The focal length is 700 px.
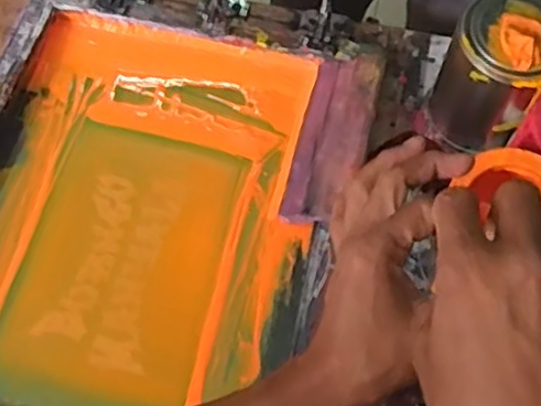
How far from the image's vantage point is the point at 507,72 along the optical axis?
2.072 feet

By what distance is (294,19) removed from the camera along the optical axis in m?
0.815

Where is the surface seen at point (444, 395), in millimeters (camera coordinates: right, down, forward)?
(71, 78, 288)

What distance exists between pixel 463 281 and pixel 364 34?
571 millimetres

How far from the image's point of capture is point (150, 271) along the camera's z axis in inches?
26.47

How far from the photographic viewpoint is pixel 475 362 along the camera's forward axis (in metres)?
0.280

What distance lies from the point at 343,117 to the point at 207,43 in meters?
0.181

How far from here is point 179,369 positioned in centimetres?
63.2

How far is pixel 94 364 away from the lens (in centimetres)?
63.2

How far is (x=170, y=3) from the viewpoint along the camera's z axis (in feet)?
2.701

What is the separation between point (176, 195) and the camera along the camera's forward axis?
0.713 meters

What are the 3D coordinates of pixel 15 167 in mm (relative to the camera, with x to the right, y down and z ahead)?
(-257, -37, 710)

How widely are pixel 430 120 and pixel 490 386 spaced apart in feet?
1.724

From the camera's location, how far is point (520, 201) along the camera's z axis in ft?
1.009

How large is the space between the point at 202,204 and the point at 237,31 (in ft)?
0.680

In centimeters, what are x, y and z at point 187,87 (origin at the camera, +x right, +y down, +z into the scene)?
(-9.1, -12.7, 76.8)
